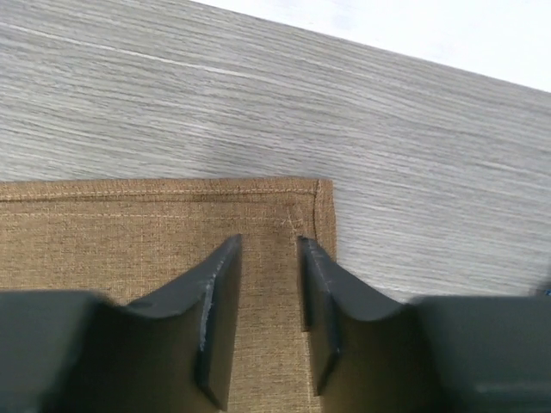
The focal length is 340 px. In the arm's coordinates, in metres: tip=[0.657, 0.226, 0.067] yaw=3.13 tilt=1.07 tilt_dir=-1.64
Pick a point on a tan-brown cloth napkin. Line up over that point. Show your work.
Tan-brown cloth napkin: at (119, 238)
Going straight down, the gripper lands at: (264, 251)
Error right in the picture ≈ -0.077 m
Error up in the picture ≈ 0.005 m
Picture right, in the arm's axes = (cos(yaw), sin(yaw)) = (cos(3.13), sin(3.13)) = (-1.000, 0.012)
Picture up, in the arm's axes = (-sin(yaw), cos(yaw)) = (-0.012, -1.000)
Move = error right × picture right + error up × picture up = -0.077 × (-1.000, 0.012) + 0.005 × (-0.012, -1.000) = (0.077, -0.006) m
Target = tip + move = (0.657, 0.226) + (0.077, -0.006) = (0.734, 0.220) m
Length of the move = √(0.077² + (-0.006)²) = 0.077 m
Lined up before the move (within 0.02 m)? 0.077 ≥ 0.02, so no
